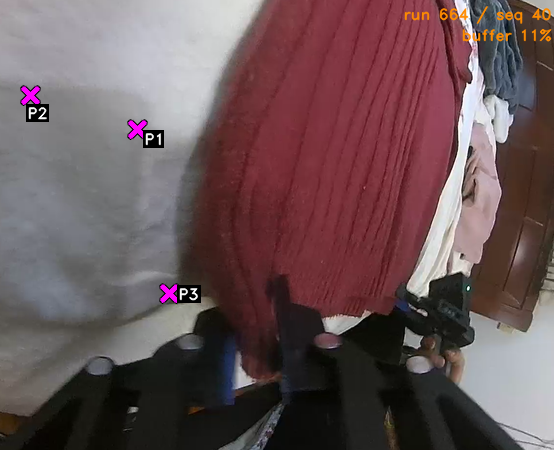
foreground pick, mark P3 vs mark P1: Mark P1
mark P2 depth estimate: 44 mm
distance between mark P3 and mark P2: 82 mm
